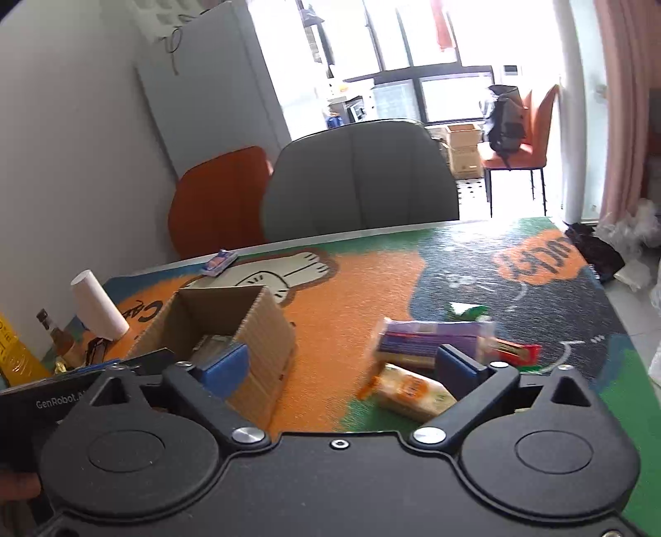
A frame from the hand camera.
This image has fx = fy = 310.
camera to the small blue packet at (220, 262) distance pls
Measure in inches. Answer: 23.9 inches
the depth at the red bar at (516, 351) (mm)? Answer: 258 millimetres
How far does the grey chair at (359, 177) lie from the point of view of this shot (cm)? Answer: 73.2 centimetres
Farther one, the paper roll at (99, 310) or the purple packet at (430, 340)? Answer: The paper roll
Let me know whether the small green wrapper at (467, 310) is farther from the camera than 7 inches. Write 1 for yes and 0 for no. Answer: 1
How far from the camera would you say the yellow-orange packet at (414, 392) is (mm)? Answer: 256 millimetres
